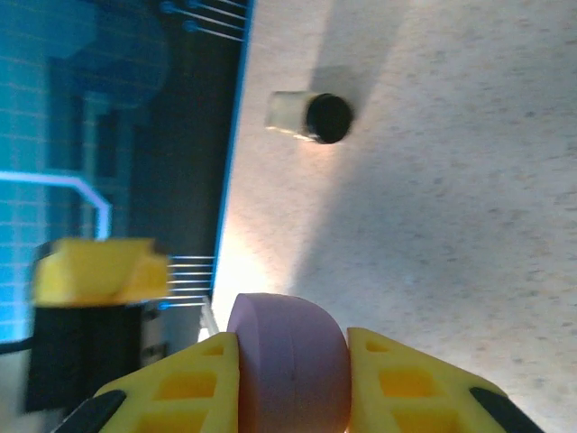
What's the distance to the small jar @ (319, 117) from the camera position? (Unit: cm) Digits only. 29.8
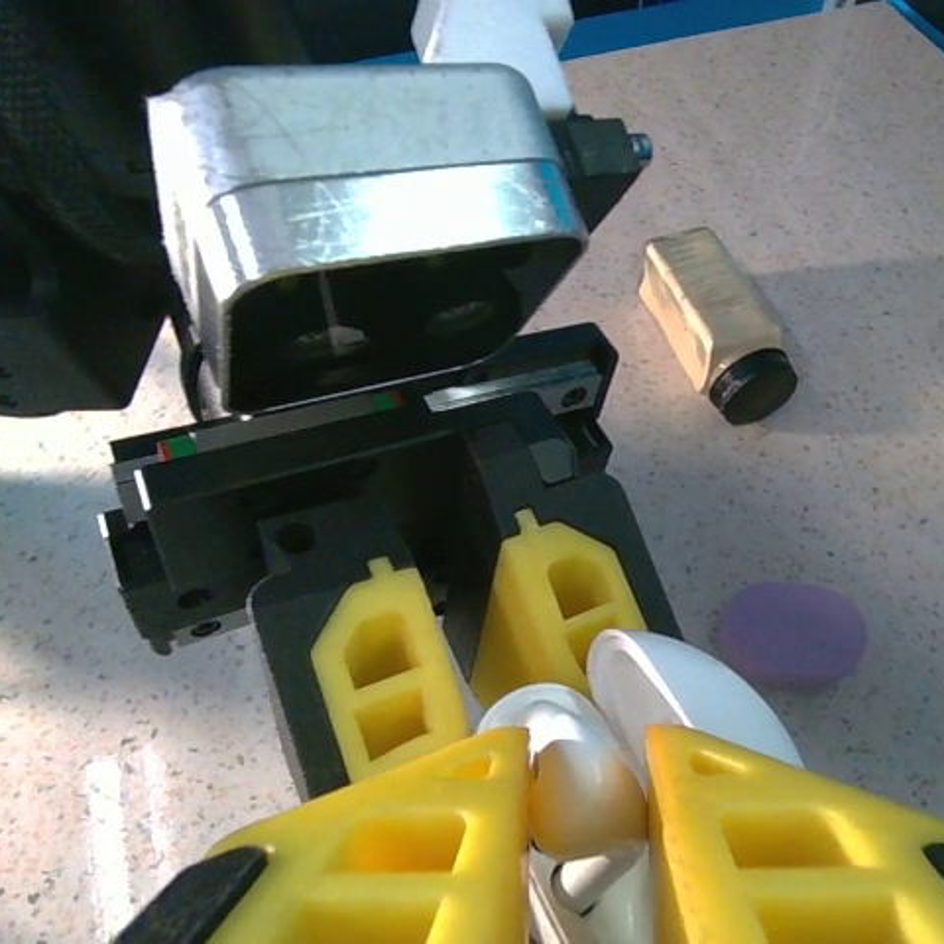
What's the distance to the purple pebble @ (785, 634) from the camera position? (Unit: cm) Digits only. 31.5
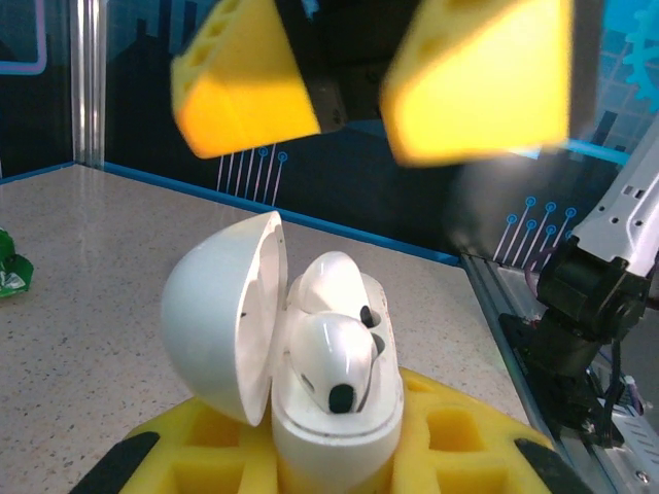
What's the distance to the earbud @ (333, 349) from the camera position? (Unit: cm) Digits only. 5.7
